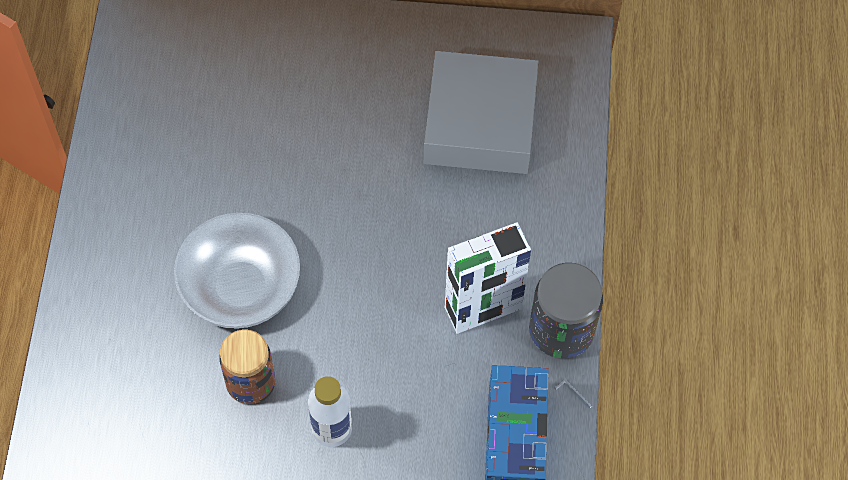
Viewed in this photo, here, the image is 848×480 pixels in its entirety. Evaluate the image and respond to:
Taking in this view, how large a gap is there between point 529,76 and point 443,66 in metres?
0.113

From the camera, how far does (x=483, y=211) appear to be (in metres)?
2.137

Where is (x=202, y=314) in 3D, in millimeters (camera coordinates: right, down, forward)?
(-272, 91, 2039)

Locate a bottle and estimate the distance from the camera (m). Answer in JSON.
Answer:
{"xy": [330, 412], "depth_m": 1.904}

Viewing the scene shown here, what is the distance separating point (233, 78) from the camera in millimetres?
2221

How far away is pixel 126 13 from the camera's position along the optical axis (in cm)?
226.4

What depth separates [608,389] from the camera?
2.917 metres

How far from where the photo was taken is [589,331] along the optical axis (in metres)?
1.990

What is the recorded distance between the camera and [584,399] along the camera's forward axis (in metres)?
2.021

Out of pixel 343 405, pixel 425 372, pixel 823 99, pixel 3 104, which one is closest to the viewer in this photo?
pixel 343 405

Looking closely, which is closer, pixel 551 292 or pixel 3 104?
pixel 551 292

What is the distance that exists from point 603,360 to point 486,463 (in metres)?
1.016

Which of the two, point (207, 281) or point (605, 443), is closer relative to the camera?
point (207, 281)

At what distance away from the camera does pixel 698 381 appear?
2925 mm

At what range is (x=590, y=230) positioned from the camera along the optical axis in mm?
2127

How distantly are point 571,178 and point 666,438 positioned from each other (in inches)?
34.04

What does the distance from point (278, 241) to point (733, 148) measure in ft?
4.304

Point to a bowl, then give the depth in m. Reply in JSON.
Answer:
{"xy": [237, 270], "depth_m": 2.091}

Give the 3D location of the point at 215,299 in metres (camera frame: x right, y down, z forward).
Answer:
(-0.260, 0.074, 2.073)
